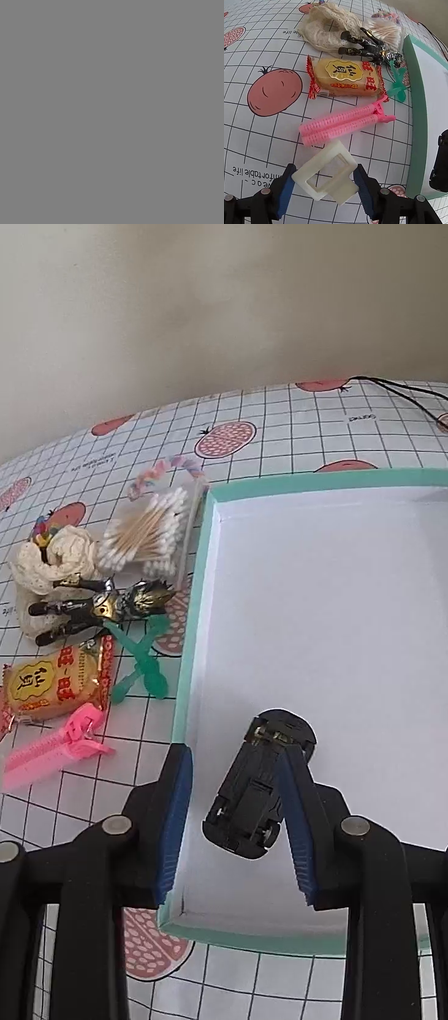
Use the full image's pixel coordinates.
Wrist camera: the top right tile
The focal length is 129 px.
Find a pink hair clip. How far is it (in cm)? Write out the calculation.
Pixel: (341, 123)
Edge pixels: (343, 112), (350, 133)
Size in pixels = sqrt((350 - 343)**2 + (133 - 112)**2) = 22 px
Real size ~ 2.4 cm
Distance = focal length * real size / size in pixels = 129 * 2.4 / 22 = 14.1 cm
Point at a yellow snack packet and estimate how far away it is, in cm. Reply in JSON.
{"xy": [345, 78], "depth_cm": 14.4}
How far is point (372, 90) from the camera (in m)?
0.153
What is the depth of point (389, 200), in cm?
6.1
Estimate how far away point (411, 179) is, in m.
0.147
